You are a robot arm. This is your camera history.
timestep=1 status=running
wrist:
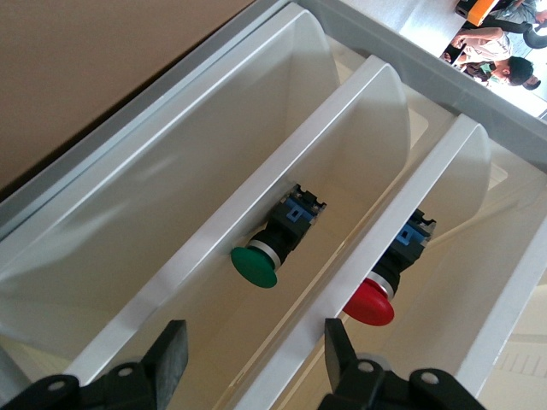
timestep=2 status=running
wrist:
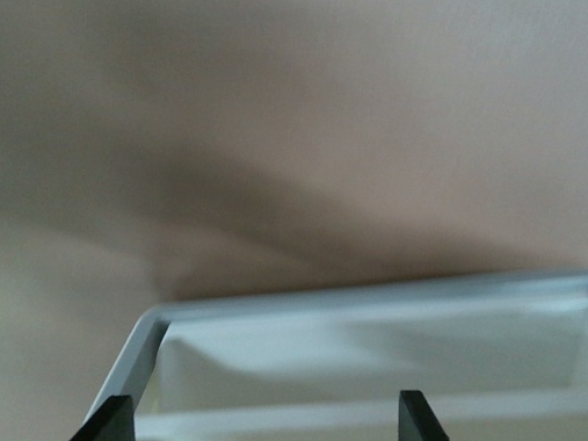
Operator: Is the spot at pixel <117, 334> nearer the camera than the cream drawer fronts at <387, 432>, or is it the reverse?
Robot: the cream drawer fronts at <387, 432>
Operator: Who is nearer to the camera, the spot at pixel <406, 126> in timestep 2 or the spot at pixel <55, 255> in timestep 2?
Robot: the spot at pixel <406, 126> in timestep 2
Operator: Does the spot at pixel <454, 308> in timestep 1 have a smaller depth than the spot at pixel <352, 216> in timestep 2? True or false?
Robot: true
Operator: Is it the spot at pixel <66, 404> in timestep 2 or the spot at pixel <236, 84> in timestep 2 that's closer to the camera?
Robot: the spot at pixel <236, 84> in timestep 2
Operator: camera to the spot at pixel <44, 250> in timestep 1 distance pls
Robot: 16.8 centimetres
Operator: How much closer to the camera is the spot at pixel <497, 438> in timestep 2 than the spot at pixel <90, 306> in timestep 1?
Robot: 3.5 centimetres
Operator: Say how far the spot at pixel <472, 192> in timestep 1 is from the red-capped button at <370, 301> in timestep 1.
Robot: 12.4 centimetres
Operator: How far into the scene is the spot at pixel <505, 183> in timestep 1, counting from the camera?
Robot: 22.4 centimetres
